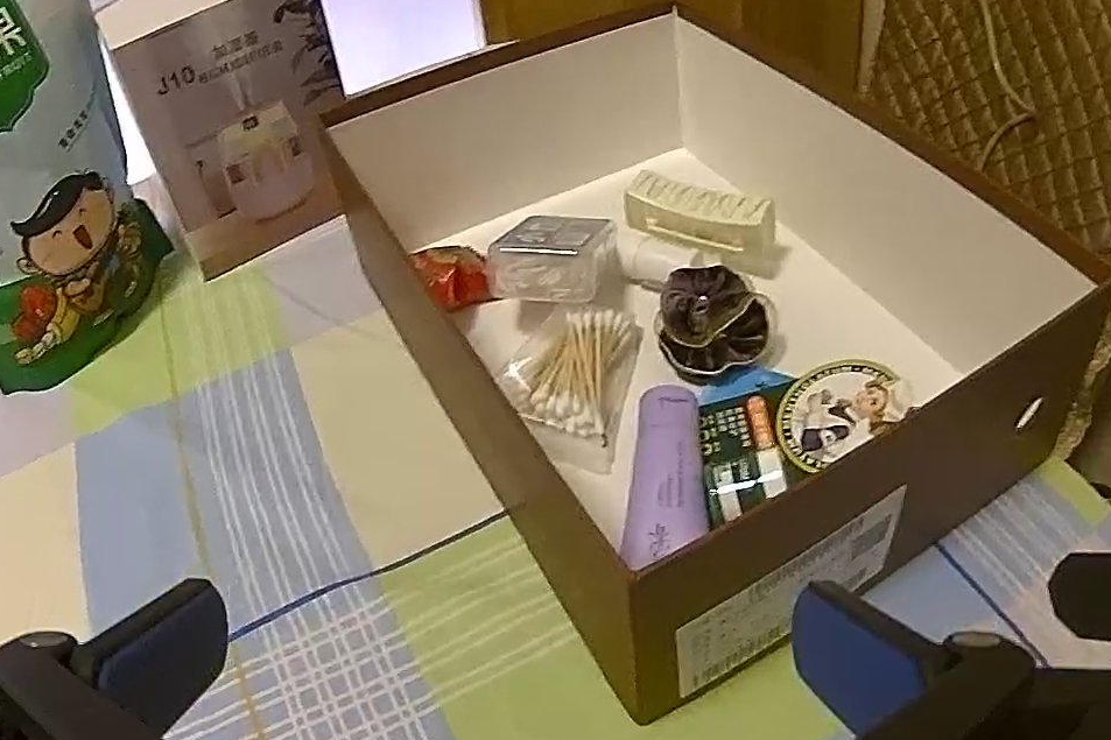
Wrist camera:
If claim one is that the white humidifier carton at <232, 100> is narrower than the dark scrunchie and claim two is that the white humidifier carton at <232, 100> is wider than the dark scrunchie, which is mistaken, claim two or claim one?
Claim one
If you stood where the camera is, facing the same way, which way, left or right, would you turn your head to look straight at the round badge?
Right
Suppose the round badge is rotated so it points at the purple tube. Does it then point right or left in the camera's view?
Left
